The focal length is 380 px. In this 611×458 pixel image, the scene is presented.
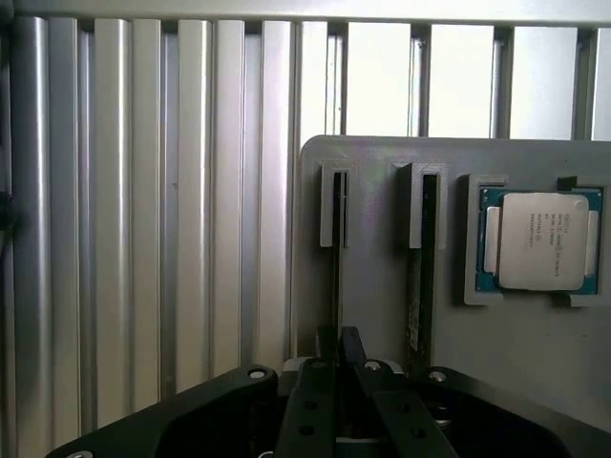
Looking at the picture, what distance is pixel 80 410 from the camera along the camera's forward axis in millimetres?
185

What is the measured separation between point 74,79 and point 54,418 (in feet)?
0.55

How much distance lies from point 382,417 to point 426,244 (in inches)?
3.43

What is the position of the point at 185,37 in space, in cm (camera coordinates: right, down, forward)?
(-5.7, -9.4, 17.9)

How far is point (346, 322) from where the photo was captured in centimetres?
17.6

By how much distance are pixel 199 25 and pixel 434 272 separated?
0.16m

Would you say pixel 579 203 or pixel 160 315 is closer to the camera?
pixel 579 203

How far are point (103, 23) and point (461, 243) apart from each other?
7.81 inches

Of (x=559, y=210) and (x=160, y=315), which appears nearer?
(x=559, y=210)

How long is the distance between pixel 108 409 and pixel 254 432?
0.12m

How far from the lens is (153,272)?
0.18m

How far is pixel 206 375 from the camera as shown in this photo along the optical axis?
18.5 cm

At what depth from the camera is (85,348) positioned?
186 millimetres

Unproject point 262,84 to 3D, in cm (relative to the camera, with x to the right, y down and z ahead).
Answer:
(-2.1, -7.2, 18.1)

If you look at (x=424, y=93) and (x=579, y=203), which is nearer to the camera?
(x=579, y=203)

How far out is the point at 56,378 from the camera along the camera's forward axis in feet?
0.61

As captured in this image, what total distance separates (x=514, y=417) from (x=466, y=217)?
9.9cm

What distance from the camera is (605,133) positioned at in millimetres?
180

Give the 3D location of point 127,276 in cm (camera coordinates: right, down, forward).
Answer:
(-8.7, 2.1, 18.4)

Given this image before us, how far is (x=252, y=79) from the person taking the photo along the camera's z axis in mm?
183

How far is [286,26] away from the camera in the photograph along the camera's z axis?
179mm
